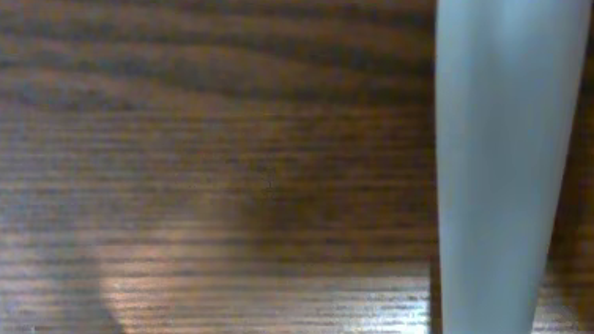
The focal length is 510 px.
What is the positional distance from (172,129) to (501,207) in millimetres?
54

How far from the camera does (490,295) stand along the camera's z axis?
0.261 ft

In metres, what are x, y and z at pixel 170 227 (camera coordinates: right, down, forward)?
(-0.021, 0.011, 0.093)

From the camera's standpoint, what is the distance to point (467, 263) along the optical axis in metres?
0.080

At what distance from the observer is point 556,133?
7.2 centimetres

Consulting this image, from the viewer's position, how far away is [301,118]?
8.5 centimetres

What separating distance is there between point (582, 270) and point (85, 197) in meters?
0.089

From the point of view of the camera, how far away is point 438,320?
9.3 centimetres

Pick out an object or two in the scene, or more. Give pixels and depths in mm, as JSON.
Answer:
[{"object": "pale utensil handle", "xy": [512, 139], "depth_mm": 71}]

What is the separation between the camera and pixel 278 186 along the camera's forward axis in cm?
8.9

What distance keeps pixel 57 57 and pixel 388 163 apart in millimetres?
55

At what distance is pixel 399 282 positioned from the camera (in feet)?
0.299

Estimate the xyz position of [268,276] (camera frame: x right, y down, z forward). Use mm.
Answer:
(-5, 20, 93)

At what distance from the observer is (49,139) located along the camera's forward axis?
0.091 m
